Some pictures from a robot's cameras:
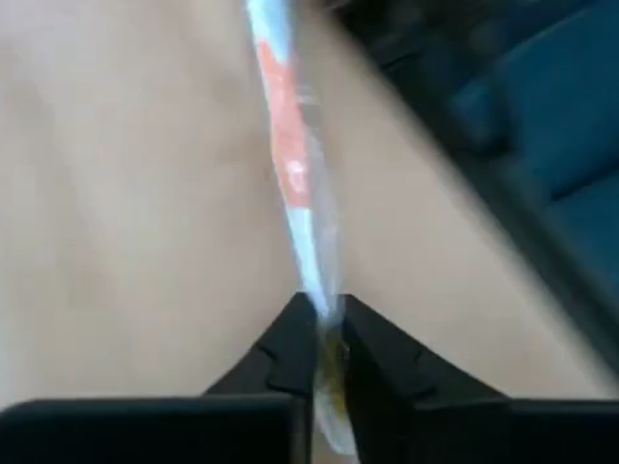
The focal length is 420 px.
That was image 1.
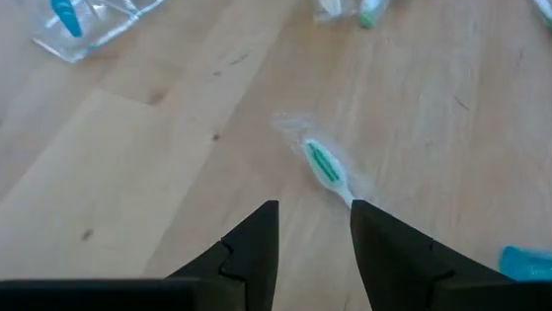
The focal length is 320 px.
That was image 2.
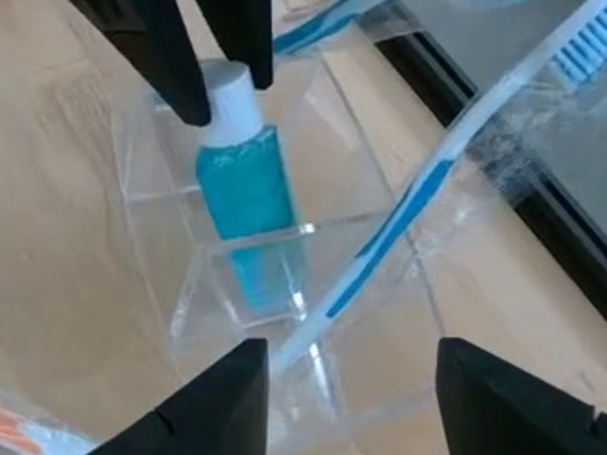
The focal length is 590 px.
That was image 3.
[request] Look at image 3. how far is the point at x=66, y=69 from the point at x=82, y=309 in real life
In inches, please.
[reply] 4.8 inches
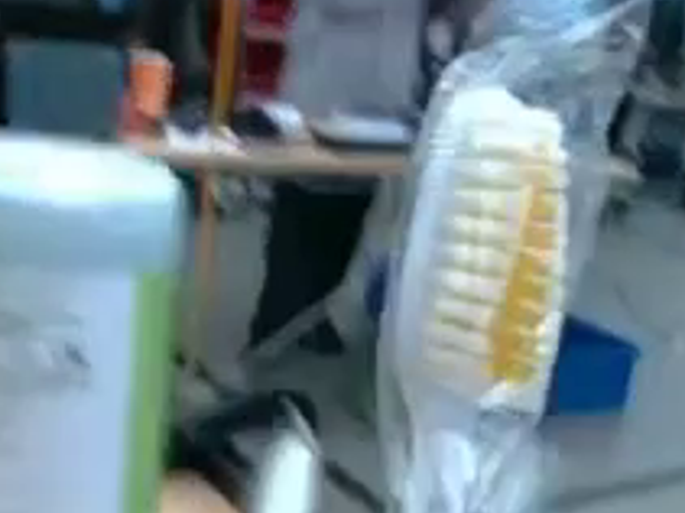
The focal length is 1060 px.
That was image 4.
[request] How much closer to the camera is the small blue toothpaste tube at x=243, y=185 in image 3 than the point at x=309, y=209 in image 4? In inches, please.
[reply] 110.9 inches
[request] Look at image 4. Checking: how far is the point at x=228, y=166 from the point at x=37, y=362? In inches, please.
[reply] 74.9 inches
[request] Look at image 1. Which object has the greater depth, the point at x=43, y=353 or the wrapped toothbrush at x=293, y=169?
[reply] the wrapped toothbrush at x=293, y=169
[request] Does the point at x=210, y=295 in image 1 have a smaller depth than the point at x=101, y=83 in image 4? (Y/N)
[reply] Y
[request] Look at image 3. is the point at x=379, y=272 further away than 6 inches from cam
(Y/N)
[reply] Y
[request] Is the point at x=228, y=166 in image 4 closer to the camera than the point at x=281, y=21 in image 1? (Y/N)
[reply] N
